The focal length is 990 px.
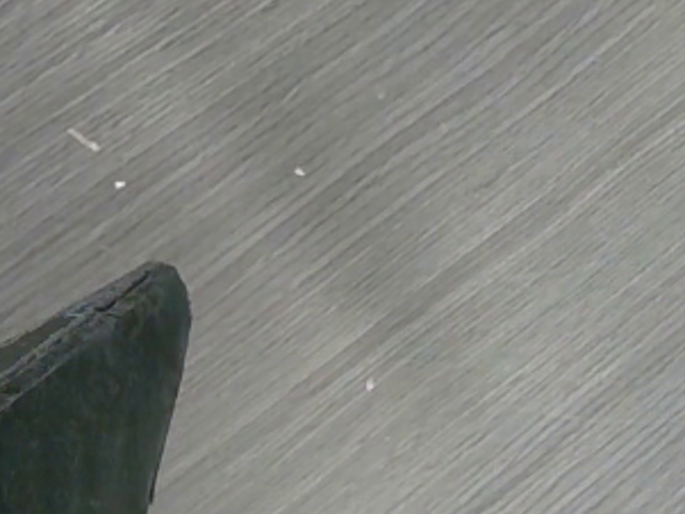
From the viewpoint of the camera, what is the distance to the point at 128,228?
32.6cm

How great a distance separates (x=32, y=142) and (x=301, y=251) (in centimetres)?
9.0

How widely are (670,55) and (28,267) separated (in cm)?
22.1

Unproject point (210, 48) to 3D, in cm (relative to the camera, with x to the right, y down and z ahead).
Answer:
(-4.1, -6.8, 32.3)

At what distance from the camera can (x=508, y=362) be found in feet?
1.085

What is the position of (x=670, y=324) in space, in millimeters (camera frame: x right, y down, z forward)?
(114, 24, 331)

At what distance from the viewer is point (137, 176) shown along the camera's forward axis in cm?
32.5

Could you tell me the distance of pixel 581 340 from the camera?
1.086 feet

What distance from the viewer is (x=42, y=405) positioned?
0.350ft

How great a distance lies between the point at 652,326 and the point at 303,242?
12.2 cm

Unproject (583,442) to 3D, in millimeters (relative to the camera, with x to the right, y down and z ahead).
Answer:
(83, 63, 333)

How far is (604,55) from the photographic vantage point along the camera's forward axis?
326mm

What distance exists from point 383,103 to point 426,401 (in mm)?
100

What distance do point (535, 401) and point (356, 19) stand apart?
141 millimetres

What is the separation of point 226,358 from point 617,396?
0.430 ft

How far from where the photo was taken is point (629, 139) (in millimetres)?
328

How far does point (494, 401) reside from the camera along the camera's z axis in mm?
331

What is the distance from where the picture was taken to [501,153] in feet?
1.073
